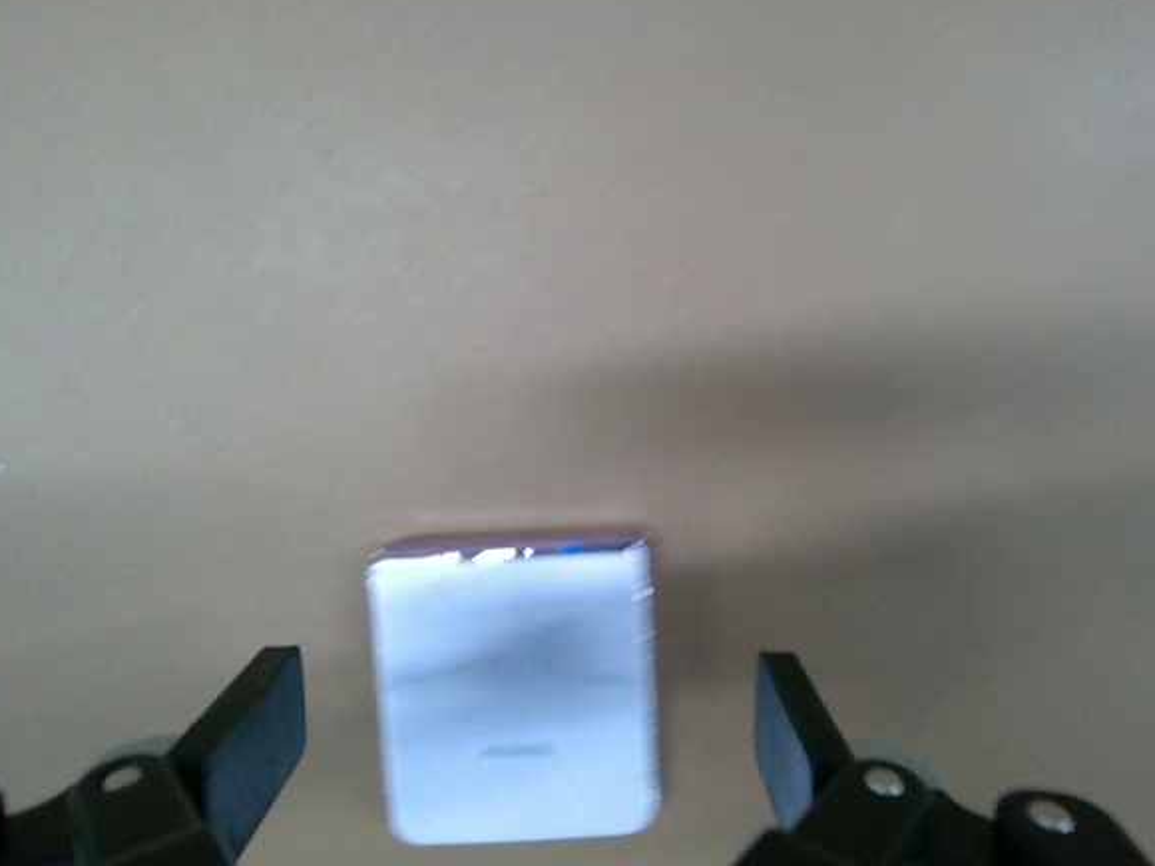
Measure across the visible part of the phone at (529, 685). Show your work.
True size ≈ 7.6 cm
Edges: (377, 692), (653, 681)
Apparent size = √((653 - 377)² + (692 - 681)²) = 276 px
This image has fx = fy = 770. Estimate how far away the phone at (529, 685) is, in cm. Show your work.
Distance from the camera = focal length · true size / apparent size = 770 · 7.6 / 276 = 21.2 cm
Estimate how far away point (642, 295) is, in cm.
21.4
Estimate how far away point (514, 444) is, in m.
0.221
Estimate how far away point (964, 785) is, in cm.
22.5
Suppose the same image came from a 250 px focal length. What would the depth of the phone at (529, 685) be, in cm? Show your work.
Distance from the camera = focal length · true size / apparent size = 250 · 7.6 / 276 = 6.9 cm
